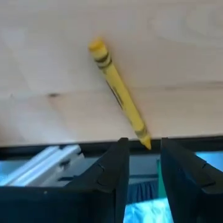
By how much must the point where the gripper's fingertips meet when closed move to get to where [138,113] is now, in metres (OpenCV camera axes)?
(-0.001, -0.018, 0.027)

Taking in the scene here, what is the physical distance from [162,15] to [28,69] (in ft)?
0.26

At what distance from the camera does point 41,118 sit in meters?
0.15

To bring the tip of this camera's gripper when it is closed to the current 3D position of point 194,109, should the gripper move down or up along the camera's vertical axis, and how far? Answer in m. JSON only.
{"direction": "up", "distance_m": 0.021}

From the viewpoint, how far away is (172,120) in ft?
0.46

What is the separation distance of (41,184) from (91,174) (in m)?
0.11

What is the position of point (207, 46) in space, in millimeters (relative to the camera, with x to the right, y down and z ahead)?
(50, -34, 100)

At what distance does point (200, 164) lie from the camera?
7.1 cm

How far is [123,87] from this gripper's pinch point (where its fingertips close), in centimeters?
3.9

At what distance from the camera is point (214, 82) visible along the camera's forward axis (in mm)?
114

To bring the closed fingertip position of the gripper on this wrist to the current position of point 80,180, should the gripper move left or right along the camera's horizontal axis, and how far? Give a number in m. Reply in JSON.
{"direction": "left", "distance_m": 0.029}

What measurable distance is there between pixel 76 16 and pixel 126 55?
0.101 feet

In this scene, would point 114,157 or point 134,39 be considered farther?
point 134,39

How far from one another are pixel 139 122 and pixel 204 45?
0.06 meters

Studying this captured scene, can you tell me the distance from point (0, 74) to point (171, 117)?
112 millimetres

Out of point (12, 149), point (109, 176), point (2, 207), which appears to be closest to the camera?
point (2, 207)

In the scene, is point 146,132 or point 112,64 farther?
point 146,132

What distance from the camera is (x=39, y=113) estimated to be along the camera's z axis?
0.479 feet

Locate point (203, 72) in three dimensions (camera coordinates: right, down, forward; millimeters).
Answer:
(53, -22, 110)

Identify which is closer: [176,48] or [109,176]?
[109,176]

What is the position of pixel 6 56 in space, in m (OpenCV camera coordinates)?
(-0.058, -0.031, 0.117)

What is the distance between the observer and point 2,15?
10.1cm

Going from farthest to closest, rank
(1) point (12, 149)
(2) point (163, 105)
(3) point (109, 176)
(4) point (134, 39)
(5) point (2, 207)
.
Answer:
(1) point (12, 149) > (2) point (163, 105) > (4) point (134, 39) > (3) point (109, 176) > (5) point (2, 207)

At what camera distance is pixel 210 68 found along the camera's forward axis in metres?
0.11

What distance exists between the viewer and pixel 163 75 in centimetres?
11.4

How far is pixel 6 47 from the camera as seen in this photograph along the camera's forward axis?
0.11 meters

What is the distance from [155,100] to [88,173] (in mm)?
76
